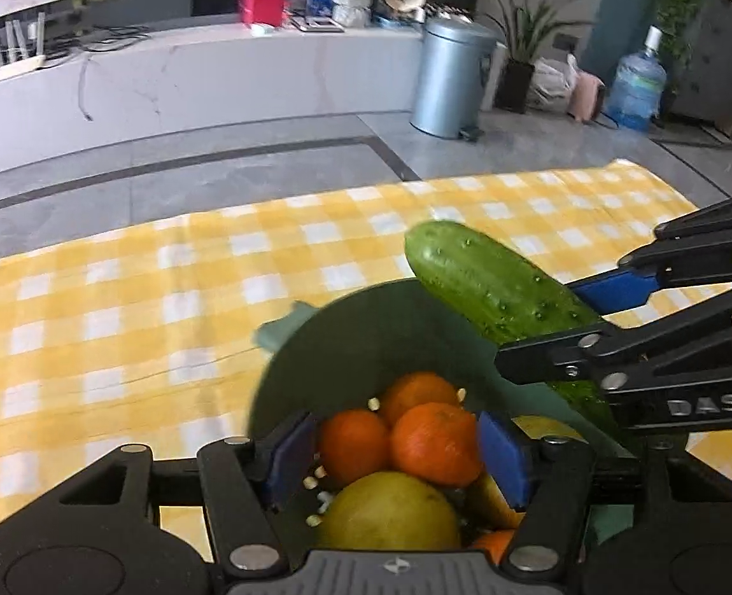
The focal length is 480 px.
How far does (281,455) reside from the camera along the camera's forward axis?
4.13 inches

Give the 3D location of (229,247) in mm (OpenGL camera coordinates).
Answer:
(-112, 41, -376)

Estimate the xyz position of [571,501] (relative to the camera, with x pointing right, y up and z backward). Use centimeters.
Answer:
(3.5, -3.6, -7.2)

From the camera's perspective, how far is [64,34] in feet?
3.857

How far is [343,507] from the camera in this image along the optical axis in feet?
0.602

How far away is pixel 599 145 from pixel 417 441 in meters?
2.019

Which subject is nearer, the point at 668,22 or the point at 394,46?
the point at 394,46

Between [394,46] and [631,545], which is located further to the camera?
[394,46]

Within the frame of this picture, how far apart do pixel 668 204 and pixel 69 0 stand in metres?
1.764

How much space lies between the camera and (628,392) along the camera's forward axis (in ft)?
0.373

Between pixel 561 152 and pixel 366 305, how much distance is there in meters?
1.704

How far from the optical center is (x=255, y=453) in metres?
0.103

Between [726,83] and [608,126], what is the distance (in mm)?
1325

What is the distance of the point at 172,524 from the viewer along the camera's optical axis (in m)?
0.212

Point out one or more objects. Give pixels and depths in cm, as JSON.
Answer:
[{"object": "green bowl", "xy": [331, 353], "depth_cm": 23.1}, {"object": "mandarin", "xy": [437, 442], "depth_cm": 20.2}, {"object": "metal bin", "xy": [452, 73], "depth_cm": 141.5}, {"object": "yellow-green pear", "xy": [391, 512], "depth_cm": 17.7}, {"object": "yellow-and-white checked tablecloth", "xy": [76, 328], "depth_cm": 29.6}]

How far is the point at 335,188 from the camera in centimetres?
124.4

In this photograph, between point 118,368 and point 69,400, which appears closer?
point 69,400

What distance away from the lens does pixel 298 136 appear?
1.444 meters
